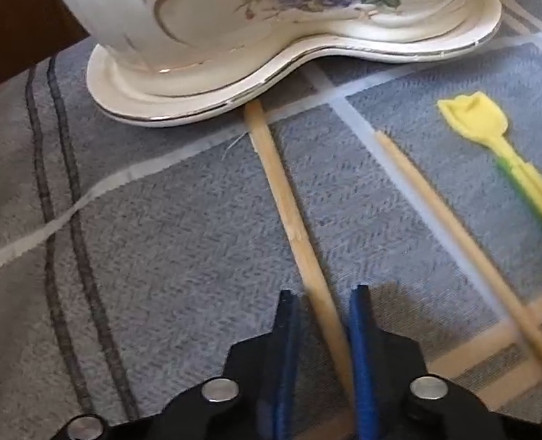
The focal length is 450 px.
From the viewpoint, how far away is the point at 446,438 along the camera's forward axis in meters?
0.065

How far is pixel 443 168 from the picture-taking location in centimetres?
15.1

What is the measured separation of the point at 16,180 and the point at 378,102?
0.163 m

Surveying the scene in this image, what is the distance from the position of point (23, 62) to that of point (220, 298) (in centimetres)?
40.1

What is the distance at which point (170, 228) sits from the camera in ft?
0.506

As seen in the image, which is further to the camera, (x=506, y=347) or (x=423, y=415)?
(x=506, y=347)

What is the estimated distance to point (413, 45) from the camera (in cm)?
15.3

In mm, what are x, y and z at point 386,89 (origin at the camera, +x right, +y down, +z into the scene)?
(48, -55, 176)

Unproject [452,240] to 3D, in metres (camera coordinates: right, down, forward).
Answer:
(0.058, 0.007, 0.136)

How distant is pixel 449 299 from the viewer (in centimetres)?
12.5

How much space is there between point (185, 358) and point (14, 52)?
0.405m

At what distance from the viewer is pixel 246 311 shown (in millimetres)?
134

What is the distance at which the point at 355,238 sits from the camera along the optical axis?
0.464 feet

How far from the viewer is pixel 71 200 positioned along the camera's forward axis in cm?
16.7

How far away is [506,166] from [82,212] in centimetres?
16.0

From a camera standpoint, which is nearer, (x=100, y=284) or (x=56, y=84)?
(x=100, y=284)

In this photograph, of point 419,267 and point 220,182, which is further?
point 220,182

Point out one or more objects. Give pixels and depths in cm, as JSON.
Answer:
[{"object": "small cloth", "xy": [52, 225], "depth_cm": 16.3}, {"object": "outer chopstick", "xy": [287, 210], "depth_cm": 15.1}]
